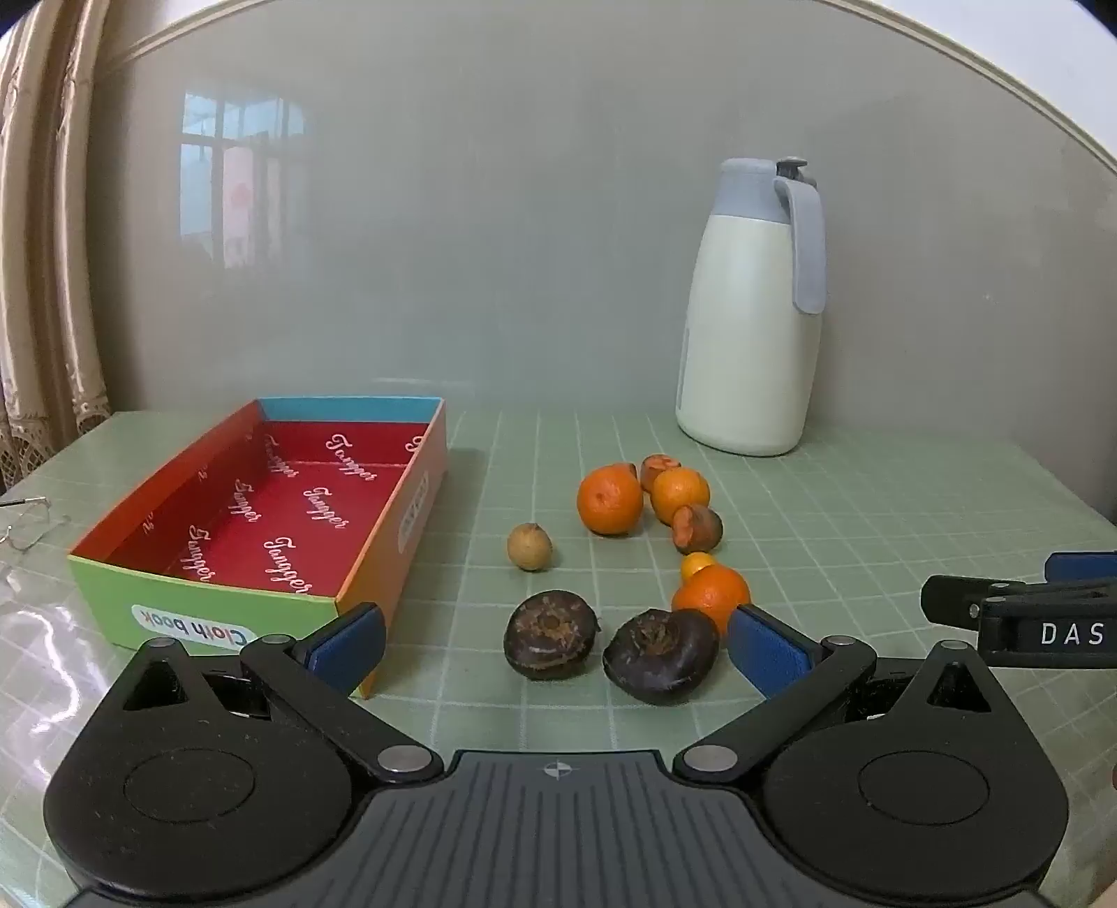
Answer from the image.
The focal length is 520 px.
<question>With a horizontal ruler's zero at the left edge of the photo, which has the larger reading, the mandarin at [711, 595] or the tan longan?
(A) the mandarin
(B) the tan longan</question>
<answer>A</answer>
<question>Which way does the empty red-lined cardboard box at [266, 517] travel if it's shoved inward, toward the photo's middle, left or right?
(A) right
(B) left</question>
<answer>A</answer>
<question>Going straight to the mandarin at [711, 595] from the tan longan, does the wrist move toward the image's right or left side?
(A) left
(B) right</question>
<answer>B</answer>
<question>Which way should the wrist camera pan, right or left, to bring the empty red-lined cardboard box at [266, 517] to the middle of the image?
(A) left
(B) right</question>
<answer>A</answer>
